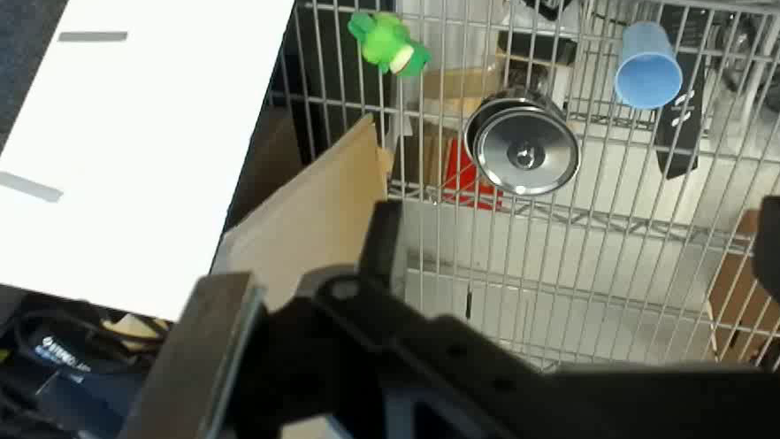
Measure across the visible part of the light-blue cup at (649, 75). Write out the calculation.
Real size ≈ 7.1 cm
Edges: (643, 109), (659, 25)
Size in pixels = sqrt((659 - 643)^2 + (109 - 25)^2) = 86 px
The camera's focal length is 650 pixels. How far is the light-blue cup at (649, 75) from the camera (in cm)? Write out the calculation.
Depth = focal length * real size / size in pixels = 650 * 7.1 / 86 = 53.7 cm
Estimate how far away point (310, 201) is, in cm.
58.7
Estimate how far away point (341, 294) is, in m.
0.111
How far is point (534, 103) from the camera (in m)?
0.583
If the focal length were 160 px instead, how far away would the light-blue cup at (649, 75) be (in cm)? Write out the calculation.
Depth = focal length * real size / size in pixels = 160 * 7.1 / 86 = 13.2 cm
